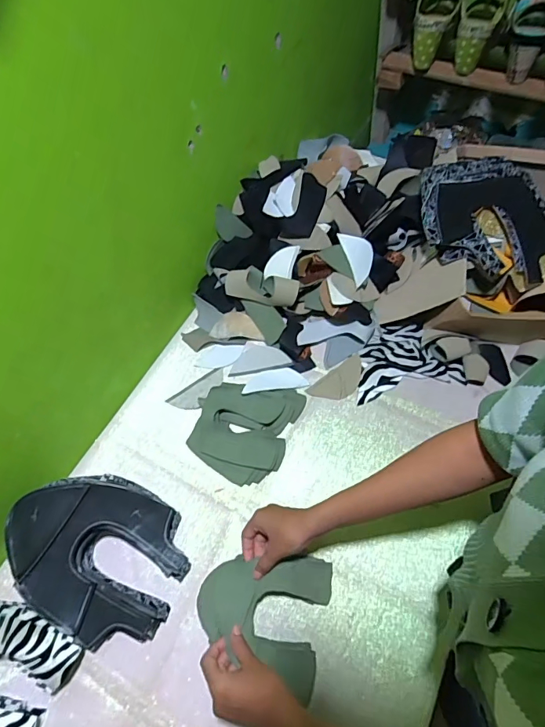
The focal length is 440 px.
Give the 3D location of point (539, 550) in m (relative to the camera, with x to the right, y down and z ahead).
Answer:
(0.164, 0.115, 0.268)

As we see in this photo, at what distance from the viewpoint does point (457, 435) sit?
0.452m

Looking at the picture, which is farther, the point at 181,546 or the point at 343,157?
the point at 343,157

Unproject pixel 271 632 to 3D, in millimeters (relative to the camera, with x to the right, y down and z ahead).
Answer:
(-1, 360, 586)

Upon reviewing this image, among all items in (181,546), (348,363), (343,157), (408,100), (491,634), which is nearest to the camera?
(491,634)

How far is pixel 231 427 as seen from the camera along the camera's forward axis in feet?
2.350

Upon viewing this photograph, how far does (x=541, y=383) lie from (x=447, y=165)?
0.527 metres

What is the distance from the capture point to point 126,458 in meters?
0.715

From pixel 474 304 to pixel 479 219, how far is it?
13.9 centimetres

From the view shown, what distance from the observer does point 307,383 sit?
0.742 m

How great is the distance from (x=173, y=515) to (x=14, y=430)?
24.8 cm

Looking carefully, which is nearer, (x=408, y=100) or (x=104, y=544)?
(x=104, y=544)

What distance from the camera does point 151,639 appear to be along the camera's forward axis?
594 millimetres

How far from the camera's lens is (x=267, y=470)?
672mm

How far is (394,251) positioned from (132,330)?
1.544 feet

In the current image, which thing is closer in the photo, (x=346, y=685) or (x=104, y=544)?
(x=346, y=685)

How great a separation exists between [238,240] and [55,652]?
26.81 inches

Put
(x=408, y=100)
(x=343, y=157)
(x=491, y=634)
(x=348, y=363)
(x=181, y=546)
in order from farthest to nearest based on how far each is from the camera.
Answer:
1. (x=408, y=100)
2. (x=343, y=157)
3. (x=348, y=363)
4. (x=181, y=546)
5. (x=491, y=634)

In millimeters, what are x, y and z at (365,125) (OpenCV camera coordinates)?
(310, -790, 1453)

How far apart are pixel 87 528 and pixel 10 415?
0.611 feet

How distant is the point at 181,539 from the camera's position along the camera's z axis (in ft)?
2.119

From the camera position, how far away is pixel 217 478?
26.96 inches

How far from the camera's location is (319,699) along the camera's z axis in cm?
54.8
